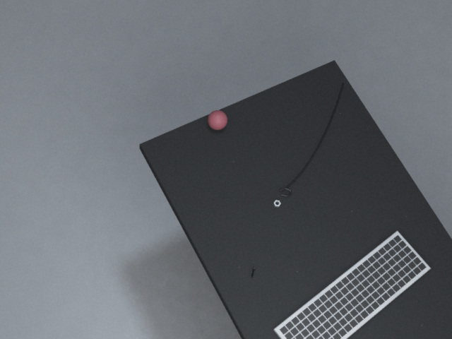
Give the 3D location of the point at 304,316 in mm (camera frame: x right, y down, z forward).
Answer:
(196, 369, 2046)

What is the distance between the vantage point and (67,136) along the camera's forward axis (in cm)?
308.6

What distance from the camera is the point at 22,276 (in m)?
2.854

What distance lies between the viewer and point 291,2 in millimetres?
3439

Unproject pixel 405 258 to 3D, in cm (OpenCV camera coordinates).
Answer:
(47.1, 23.4, 213.6)

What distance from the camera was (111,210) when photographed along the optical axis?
2.986m

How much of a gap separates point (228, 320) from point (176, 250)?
317mm

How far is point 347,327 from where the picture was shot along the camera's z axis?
204.6cm

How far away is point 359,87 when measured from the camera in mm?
3305

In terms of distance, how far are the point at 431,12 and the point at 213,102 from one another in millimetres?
1054

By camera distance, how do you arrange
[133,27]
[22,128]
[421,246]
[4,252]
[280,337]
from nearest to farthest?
1. [280,337]
2. [421,246]
3. [4,252]
4. [22,128]
5. [133,27]

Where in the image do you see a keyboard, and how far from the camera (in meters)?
[357,293], 2.084 meters

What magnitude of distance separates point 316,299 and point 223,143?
1.630ft

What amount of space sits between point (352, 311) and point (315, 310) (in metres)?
0.094

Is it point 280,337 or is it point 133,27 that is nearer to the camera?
point 280,337

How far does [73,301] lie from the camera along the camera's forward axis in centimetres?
283.8

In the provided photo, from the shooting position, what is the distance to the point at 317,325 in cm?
204.0

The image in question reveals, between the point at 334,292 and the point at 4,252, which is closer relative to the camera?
the point at 334,292
